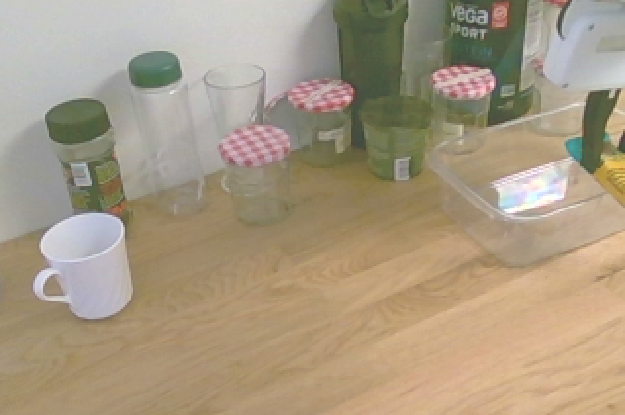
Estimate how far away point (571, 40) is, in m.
0.680
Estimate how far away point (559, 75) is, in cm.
69.8
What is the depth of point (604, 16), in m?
0.673
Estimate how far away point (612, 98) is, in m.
0.739
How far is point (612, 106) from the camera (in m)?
0.745
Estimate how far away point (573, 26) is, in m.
0.679
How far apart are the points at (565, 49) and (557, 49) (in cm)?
1.1
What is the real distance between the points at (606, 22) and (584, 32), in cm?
2.1
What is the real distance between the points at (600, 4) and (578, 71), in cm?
5.9
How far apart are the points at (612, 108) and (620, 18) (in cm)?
9.7
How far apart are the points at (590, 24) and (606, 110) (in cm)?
10.4
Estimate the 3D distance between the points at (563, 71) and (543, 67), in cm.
2.7
